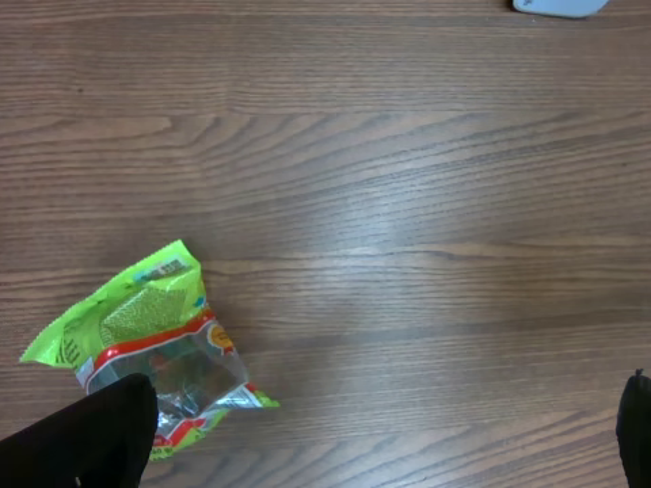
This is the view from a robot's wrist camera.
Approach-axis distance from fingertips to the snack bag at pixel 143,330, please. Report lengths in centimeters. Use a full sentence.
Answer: In the gripper's forward direction, the gap from the tips to the snack bag at pixel 143,330 measures 17.9 cm.
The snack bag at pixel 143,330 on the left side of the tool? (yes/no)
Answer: Yes.
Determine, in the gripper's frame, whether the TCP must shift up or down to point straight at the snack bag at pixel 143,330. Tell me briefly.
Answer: Go down.
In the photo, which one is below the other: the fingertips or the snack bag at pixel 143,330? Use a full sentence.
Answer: The fingertips appear below the snack bag at pixel 143,330 in the photo.
